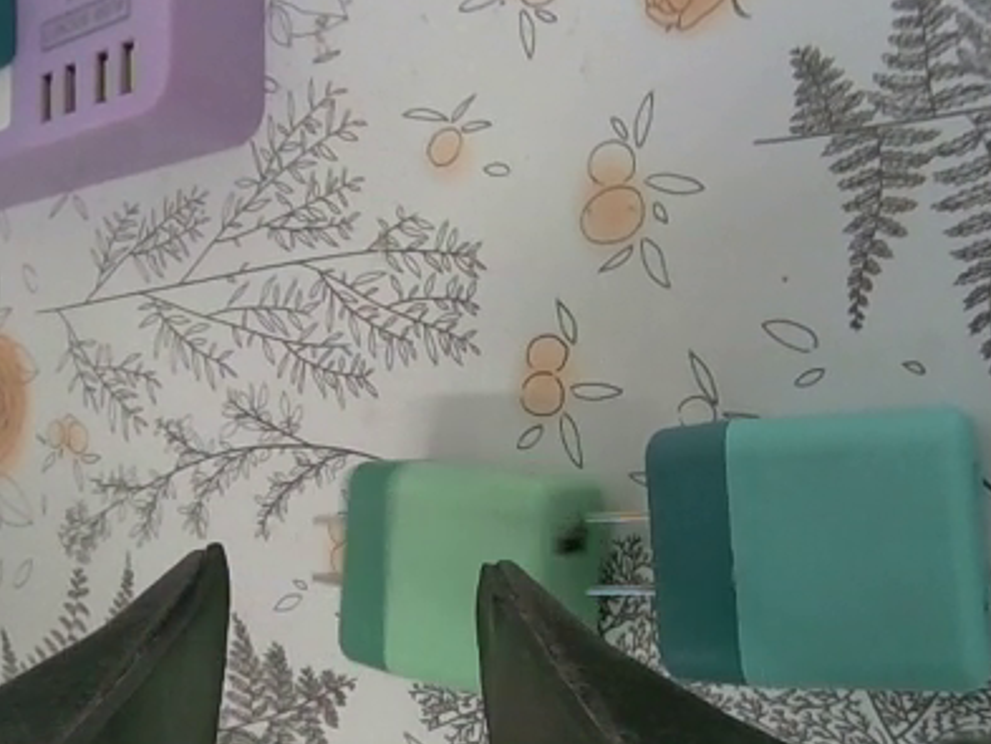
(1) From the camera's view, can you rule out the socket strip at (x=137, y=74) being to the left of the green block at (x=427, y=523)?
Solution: No
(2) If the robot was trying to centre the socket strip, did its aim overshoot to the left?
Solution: No
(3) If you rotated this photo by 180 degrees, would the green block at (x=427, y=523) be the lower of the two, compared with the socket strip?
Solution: No
